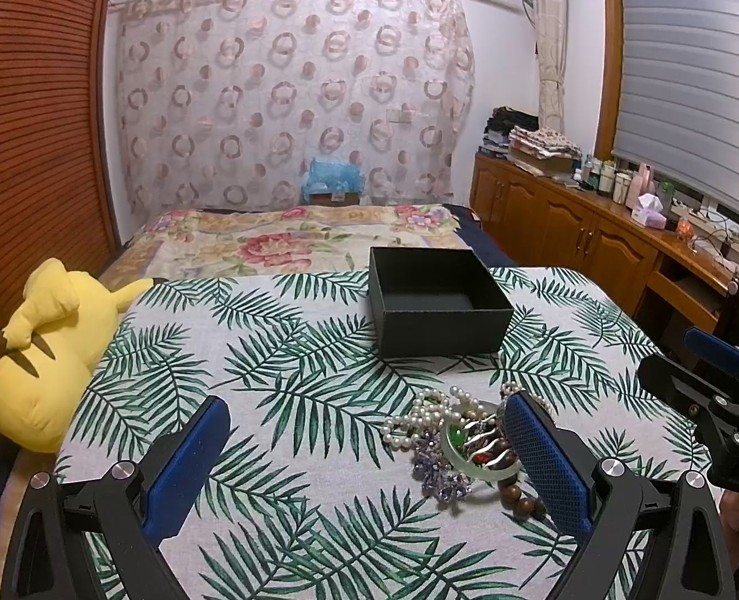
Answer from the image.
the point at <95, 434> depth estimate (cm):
21
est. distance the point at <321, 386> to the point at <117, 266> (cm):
101
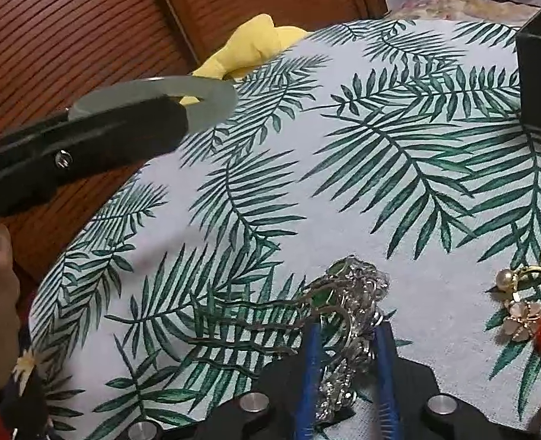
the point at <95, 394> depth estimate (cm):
18
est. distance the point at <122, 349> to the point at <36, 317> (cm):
15
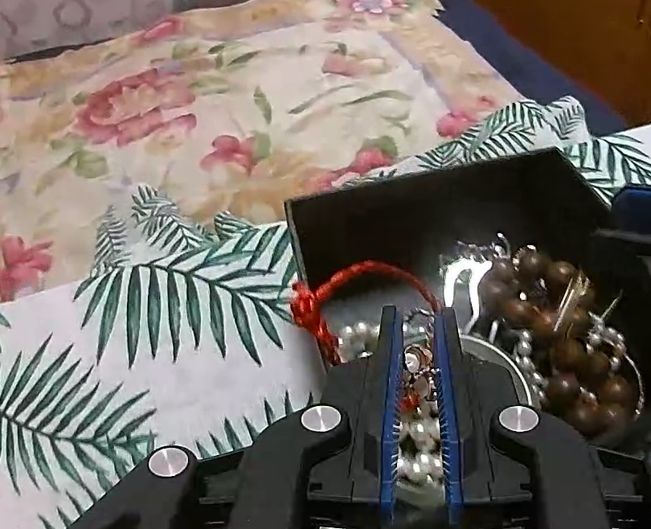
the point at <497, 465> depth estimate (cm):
7
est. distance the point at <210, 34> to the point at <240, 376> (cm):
107
